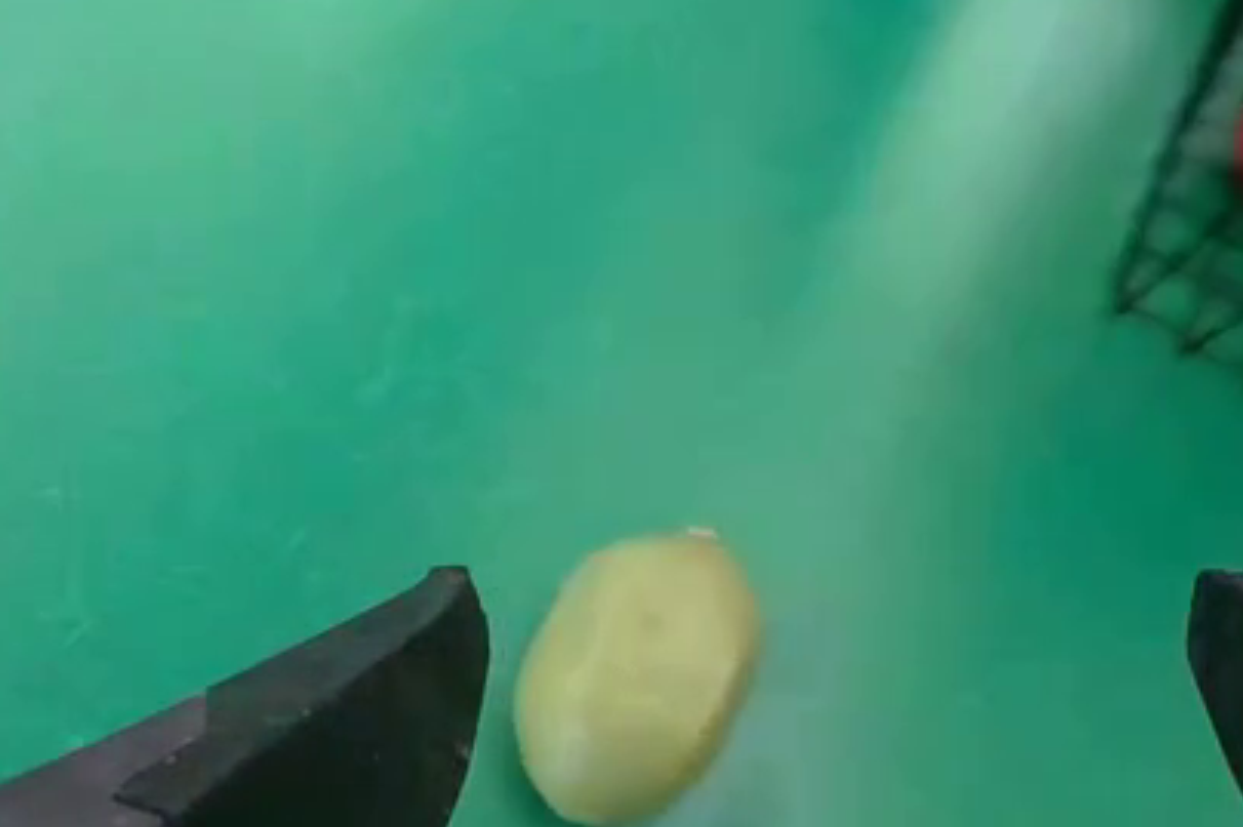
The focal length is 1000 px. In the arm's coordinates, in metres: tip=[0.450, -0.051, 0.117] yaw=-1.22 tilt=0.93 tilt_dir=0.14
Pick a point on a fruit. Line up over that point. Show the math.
Fruit: pixel (638, 674)
Going straight down, the gripper lands at: (690, 777)
Offset right in the image ≈ -0.011 m
Offset up in the image ≈ 0.016 m
Image right, in the arm's axes = (cos(yaw), sin(yaw)) = (cos(-1.22), sin(-1.22)) = (0.344, -0.939)
Image up, in the arm's axes = (-sin(yaw), cos(yaw)) = (0.939, 0.344)
Move = offset right × image right + offset up × image up = -0.011 × (0.344, -0.939) + 0.016 × (0.939, 0.344) = (0.011, 0.016) m
Goal = tip + move = (0.450, -0.051) + (0.011, 0.016) = (0.461, -0.035) m
Length of the move = √(0.011² + 0.016²) = 0.019 m
Lined up before the move (within 0.02 m)? 0.019 < 0.02, so yes
